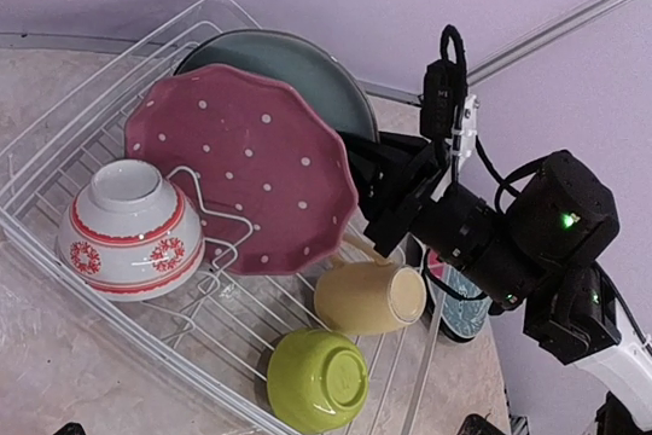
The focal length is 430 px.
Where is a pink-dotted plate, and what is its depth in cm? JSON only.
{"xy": [269, 162], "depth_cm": 32.2}
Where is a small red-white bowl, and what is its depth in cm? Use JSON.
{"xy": [129, 236], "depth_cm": 26.2}
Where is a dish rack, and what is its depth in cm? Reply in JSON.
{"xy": [210, 331], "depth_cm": 40.0}
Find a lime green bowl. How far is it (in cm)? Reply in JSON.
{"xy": [318, 369], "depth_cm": 37.1}
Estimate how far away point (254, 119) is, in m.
0.302
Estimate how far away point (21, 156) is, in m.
0.335
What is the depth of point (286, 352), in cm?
38.8
